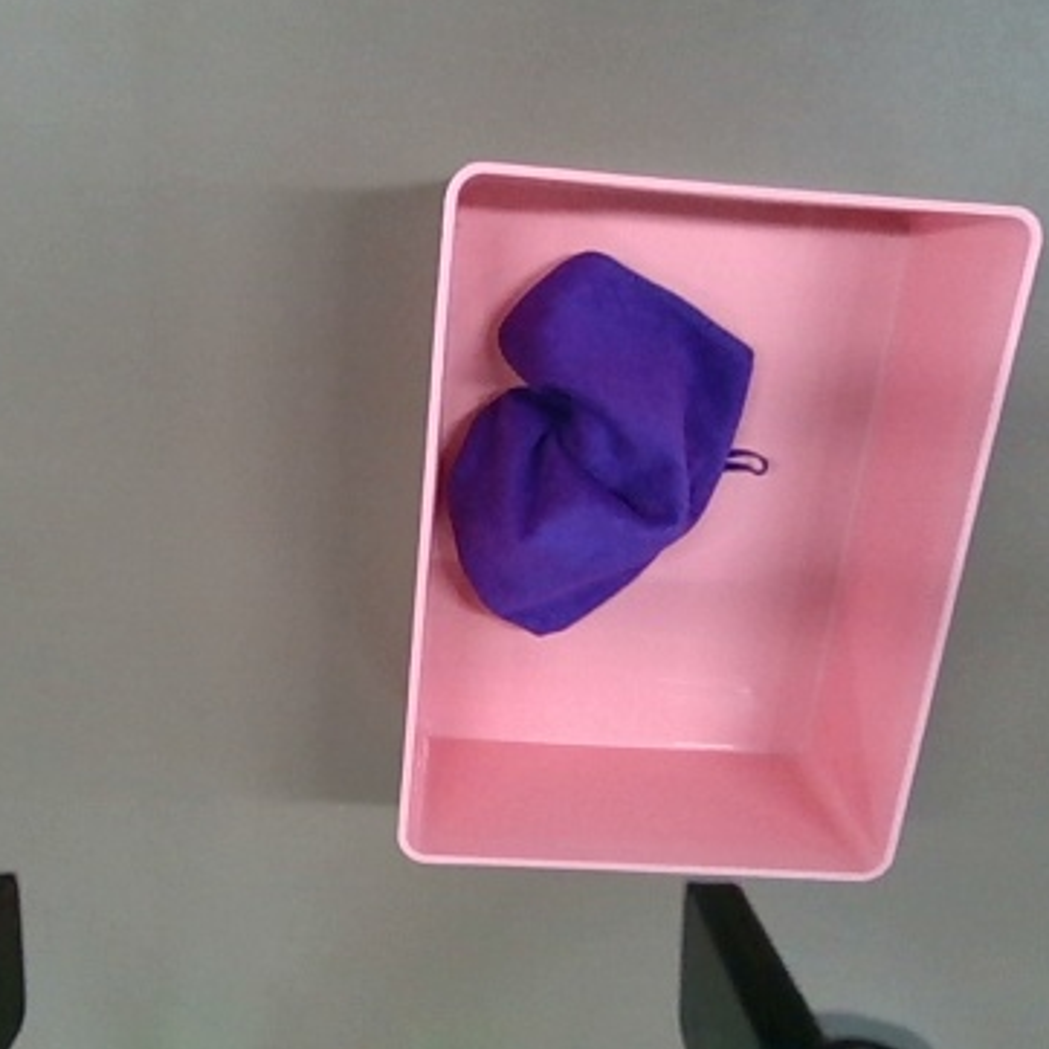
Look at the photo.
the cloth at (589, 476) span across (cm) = 11.3
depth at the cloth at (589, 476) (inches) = 21.0
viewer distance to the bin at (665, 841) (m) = 0.553
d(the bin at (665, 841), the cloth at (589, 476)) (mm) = 186
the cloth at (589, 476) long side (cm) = 17.7
